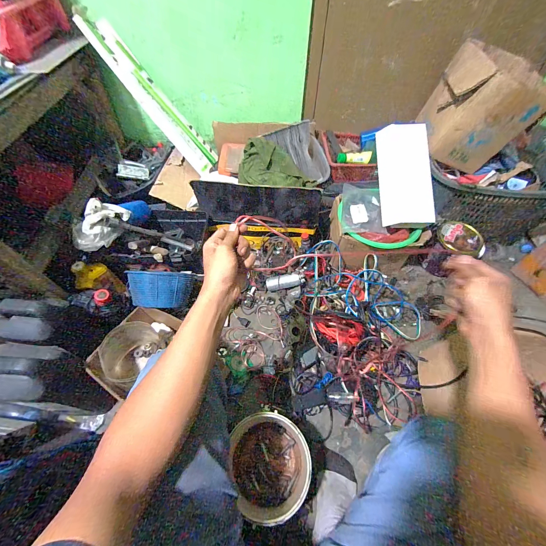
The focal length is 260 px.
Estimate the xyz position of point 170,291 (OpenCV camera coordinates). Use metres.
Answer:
(-0.290, 0.054, 0.727)

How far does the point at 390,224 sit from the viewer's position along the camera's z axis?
2.635ft

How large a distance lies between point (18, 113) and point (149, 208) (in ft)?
1.243

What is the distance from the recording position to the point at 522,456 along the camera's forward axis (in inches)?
10.66

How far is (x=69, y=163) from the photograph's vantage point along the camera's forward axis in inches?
30.92

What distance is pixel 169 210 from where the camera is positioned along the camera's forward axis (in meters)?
0.934

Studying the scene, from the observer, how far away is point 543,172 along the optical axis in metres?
0.877

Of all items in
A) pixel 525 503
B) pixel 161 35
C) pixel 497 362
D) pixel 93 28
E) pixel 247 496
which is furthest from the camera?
pixel 161 35

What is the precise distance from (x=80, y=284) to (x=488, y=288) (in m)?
0.979

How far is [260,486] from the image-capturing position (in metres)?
0.638

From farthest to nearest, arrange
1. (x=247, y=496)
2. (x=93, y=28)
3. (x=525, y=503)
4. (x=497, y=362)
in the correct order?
(x=93, y=28) → (x=247, y=496) → (x=497, y=362) → (x=525, y=503)

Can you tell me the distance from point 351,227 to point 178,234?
607mm

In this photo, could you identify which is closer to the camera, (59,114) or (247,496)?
(247,496)

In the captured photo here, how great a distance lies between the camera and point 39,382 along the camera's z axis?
0.596m

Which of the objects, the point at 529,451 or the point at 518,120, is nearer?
the point at 529,451

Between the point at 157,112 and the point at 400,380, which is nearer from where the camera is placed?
the point at 400,380

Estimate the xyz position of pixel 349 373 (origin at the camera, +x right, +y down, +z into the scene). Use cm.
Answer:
(21.8, 28.7, 72.9)

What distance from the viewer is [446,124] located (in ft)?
2.522

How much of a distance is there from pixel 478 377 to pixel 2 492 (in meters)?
0.869

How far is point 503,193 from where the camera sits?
835 millimetres

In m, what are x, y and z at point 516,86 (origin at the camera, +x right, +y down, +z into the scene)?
(0.584, -0.447, 0.612)

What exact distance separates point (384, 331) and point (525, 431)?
1.867 feet

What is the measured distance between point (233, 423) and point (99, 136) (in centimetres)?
101.2
